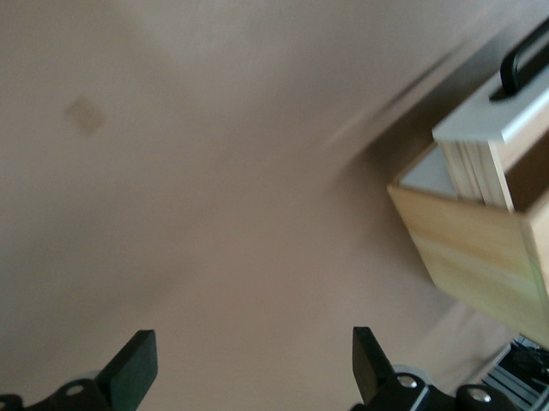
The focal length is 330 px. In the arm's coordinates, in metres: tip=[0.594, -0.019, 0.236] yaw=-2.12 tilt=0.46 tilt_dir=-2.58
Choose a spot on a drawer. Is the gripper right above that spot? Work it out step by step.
Drawer: pixel (485, 128)
Where the gripper would land: (179, 209)
Gap right in the image ~ 0.266 m
Gap up in the image ~ 0.086 m
Image right, in the arm's axes = (cos(yaw), sin(yaw)) = (cos(-2.12), sin(-2.12)) = (-0.522, -0.853)
Image up, in the arm's axes = (-sin(yaw), cos(yaw)) = (0.853, -0.522)
Move = gap right * image right + gap up * image up = 0.266 * (-0.522, -0.853) + 0.086 * (0.853, -0.522) = (-0.065, -0.272) m
New position = tip + move = (0.594, -0.019) + (-0.065, -0.272) = (0.529, -0.291) m
Distance to move = sqrt((-0.065)**2 + (-0.272)**2) = 0.280 m
Lined up (within 0.02 m)? 0.280 >= 0.02, so no
